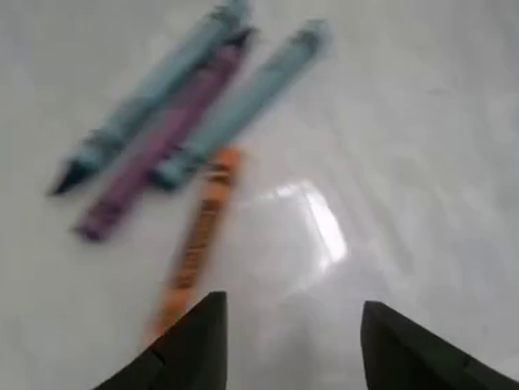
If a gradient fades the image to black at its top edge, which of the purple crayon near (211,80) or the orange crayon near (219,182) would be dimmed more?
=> The purple crayon.
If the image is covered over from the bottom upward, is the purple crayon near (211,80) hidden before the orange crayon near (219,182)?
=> No.
